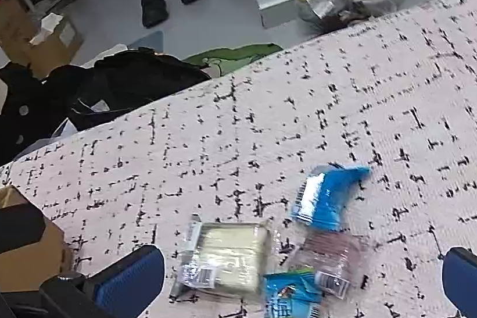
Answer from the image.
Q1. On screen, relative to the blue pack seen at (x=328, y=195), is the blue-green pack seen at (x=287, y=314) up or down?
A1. down

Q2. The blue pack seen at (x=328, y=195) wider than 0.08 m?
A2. No

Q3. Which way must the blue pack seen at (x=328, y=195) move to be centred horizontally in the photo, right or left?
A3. left

